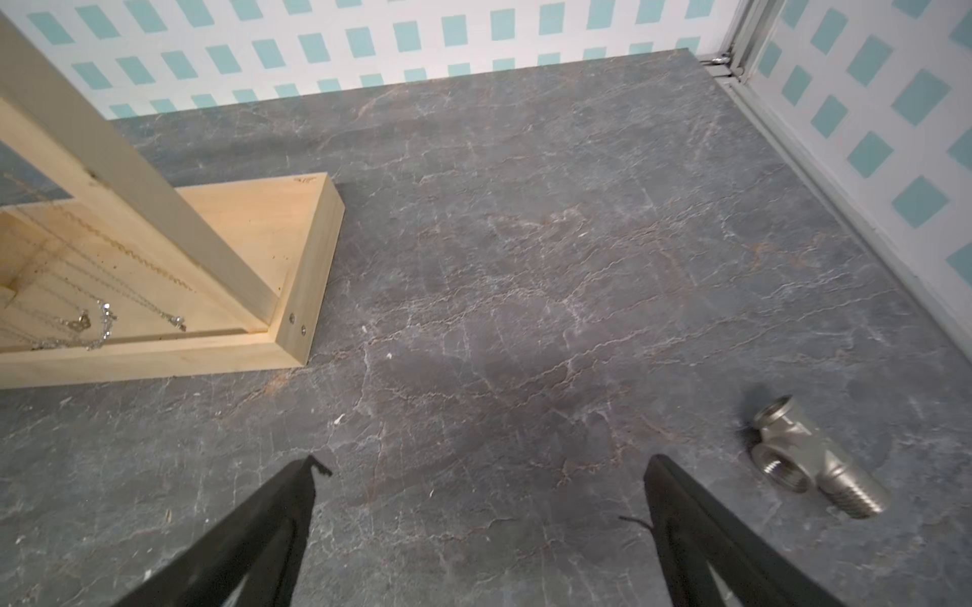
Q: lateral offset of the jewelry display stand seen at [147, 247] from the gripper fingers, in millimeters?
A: My estimate is 158 mm to the left.
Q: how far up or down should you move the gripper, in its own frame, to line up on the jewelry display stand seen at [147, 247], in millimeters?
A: It's 34 mm up in the gripper's frame.
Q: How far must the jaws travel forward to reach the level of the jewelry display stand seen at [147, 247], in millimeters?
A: About 89 mm.
